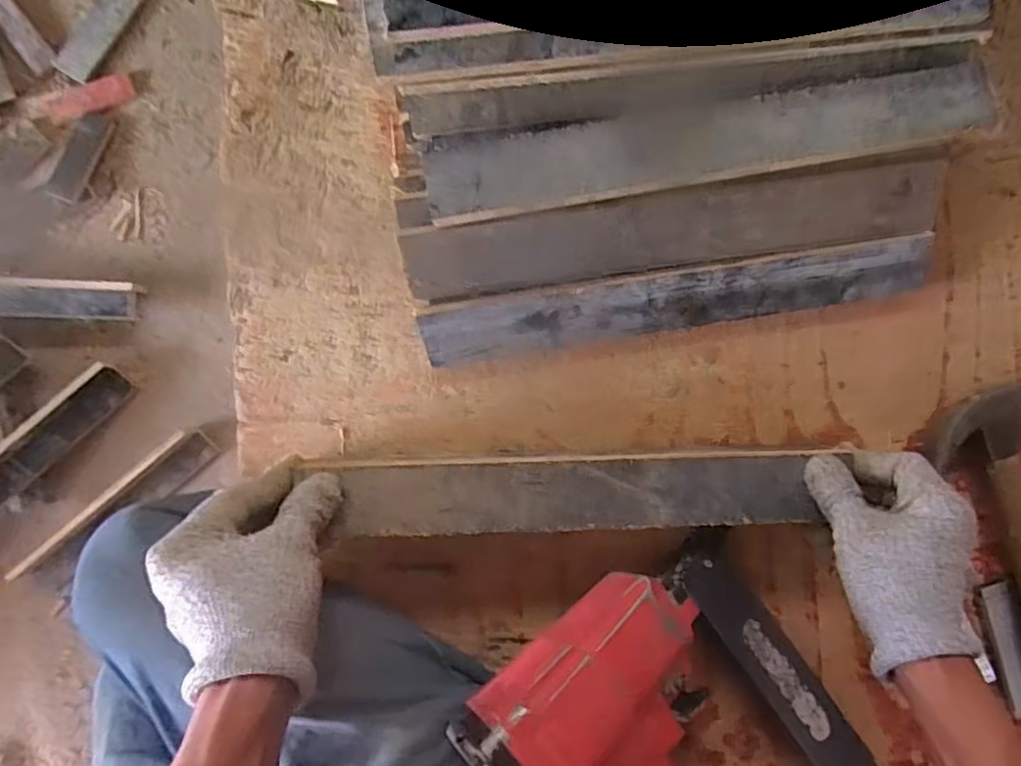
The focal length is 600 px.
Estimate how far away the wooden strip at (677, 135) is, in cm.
38.0
